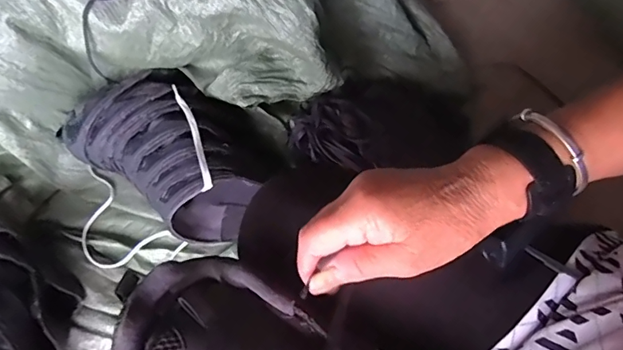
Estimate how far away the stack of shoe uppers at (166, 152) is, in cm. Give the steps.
Endpoints: (74, 113), (236, 239)
Real span ≈ 33.7 cm
Span in the image = √((236 - 74)² + (239 - 113)²) = 205 px
Focal length ≈ 450 px
Distance from the camera = focal length · real span / span in the image = 450 · 33.7 / 205 = 74.0 cm
